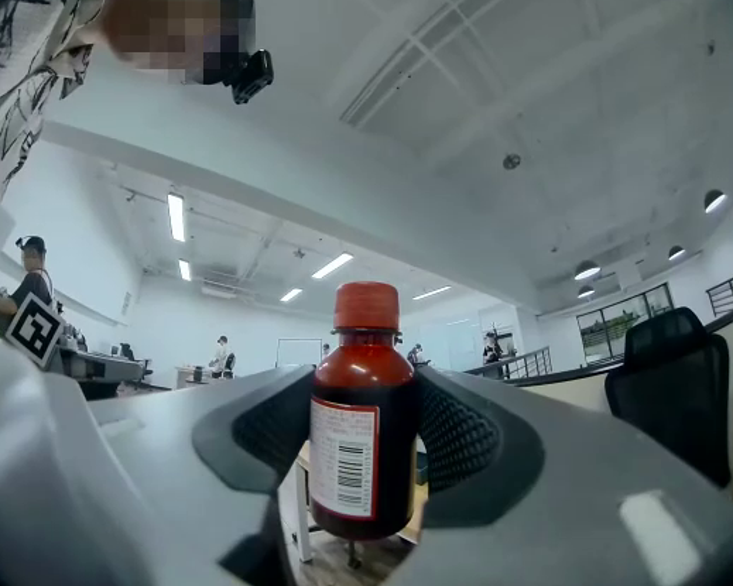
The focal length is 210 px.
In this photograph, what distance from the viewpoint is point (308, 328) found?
283.80 inches

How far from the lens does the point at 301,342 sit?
5111 mm

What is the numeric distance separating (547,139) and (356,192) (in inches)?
112.65

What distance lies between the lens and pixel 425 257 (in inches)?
83.83

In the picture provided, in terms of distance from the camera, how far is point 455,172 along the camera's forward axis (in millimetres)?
2664

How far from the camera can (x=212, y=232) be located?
3631 millimetres

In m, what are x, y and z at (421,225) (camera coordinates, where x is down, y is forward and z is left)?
(-0.741, 2.227, -0.612)

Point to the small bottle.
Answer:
(360, 405)

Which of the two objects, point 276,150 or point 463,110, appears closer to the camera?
point 276,150

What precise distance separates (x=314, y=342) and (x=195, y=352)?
3.537m

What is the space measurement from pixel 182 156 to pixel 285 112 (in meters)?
1.032

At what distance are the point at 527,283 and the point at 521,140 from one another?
14.287ft

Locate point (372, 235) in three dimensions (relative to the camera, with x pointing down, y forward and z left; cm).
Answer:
(-47.2, 169.3, -4.6)

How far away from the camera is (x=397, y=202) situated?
6.759 feet

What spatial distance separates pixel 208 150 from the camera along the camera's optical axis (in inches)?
37.71

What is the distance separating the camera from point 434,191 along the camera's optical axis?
8.874 ft

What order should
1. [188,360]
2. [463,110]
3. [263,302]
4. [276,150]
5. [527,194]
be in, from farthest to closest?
[263,302], [188,360], [527,194], [463,110], [276,150]

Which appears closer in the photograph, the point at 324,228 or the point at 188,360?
the point at 324,228
